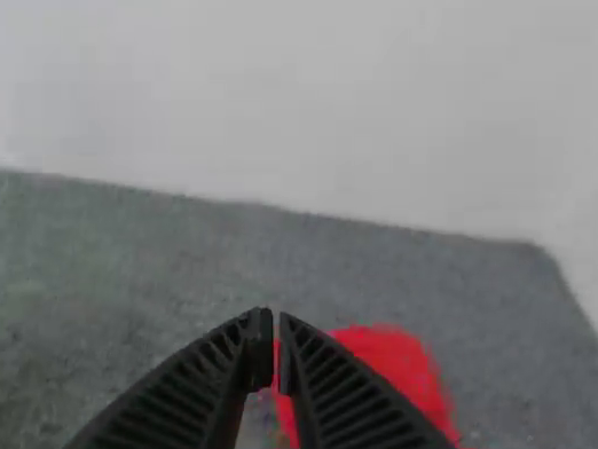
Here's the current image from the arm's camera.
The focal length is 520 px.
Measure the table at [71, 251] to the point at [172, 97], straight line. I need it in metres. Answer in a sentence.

I'd say 0.181 m.

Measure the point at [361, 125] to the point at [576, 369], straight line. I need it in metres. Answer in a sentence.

I'd say 0.347 m.

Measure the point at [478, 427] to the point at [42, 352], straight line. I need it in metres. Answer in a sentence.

I'd say 0.381 m.

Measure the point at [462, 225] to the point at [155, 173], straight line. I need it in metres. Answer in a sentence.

I'd say 0.390 m.

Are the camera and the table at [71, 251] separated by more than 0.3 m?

yes

